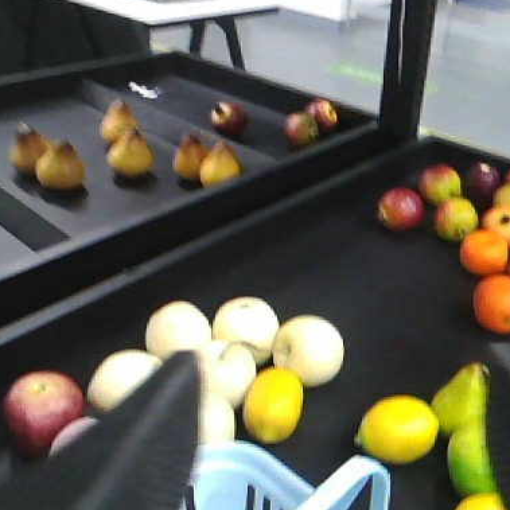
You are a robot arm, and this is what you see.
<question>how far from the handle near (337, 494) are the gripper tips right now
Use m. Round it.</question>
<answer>0.27</answer>
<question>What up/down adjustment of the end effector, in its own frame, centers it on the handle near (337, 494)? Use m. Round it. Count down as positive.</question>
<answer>0.20</answer>
